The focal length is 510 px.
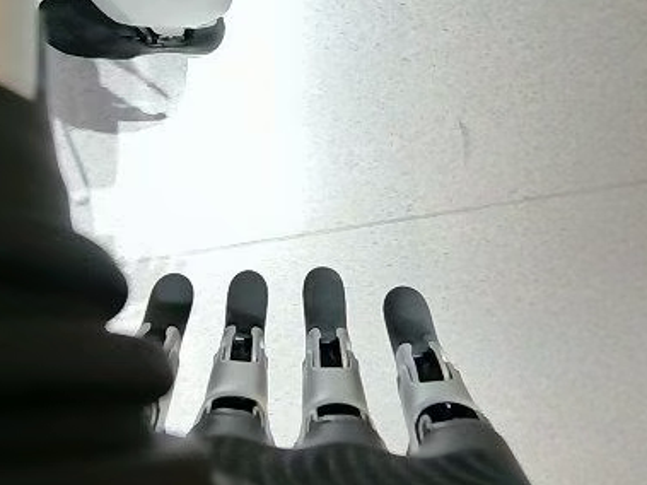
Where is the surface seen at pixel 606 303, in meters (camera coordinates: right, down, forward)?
(0.311, 0.066, 0.613)

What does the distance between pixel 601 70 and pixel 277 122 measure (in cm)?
33.5

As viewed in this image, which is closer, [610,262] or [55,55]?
[55,55]

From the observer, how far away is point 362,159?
524 mm

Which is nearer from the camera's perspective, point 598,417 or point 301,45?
point 301,45

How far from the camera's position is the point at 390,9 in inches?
19.63

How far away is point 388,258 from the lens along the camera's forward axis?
0.552m

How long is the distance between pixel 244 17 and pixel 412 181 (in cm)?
23.5

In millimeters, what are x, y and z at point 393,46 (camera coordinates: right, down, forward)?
(68, -194, 507)

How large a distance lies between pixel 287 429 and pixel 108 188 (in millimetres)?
322

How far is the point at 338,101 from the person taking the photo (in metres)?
0.507

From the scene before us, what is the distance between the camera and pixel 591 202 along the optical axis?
1.907 feet

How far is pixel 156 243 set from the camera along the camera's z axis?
49.3cm

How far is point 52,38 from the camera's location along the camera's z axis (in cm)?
42.3

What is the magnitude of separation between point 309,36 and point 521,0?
0.213 metres

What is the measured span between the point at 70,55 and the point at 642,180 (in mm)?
598

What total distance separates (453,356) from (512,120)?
0.260 metres

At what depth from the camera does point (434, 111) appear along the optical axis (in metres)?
0.528

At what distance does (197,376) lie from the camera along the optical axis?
1.738 ft

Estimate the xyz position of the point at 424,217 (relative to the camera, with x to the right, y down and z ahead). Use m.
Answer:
(0.104, -0.027, 0.550)
